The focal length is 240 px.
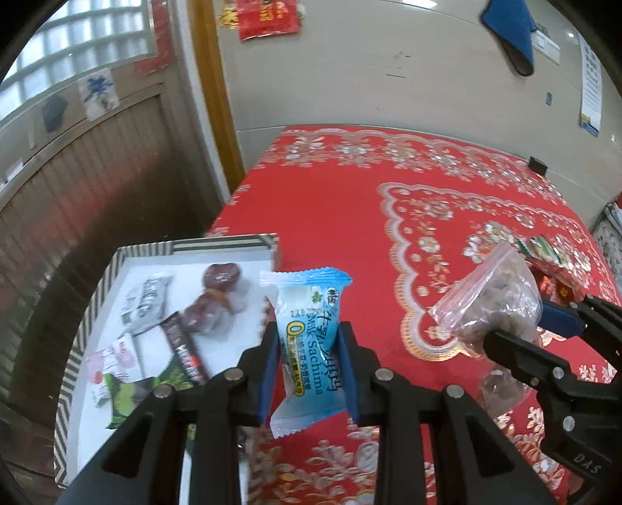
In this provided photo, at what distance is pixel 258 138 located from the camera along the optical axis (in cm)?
63.3

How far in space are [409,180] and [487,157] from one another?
13.74 inches

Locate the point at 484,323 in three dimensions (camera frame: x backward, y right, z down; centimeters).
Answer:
(-9.1, 8.7, 2.8)

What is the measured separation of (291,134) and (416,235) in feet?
1.36

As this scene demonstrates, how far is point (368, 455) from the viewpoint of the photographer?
0.428ft

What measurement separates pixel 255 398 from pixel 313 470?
0.393 ft

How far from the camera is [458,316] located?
96mm

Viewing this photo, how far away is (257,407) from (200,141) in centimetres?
65.3

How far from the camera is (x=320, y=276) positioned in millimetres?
123

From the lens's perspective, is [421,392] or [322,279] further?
[322,279]

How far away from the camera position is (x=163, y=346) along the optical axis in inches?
7.59

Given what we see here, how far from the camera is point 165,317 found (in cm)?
21.2

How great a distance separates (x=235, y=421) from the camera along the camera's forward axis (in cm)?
6.3

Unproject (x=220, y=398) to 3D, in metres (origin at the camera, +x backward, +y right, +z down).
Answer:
(-0.064, -0.028, 0.042)

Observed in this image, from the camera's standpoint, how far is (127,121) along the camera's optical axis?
0.28 meters

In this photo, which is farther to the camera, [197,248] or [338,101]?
[338,101]

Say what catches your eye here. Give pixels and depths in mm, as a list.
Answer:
- striped box (106, 283): 217 mm
- blue Sachima packet (309, 342): 102 mm

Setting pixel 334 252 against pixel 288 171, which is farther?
pixel 288 171
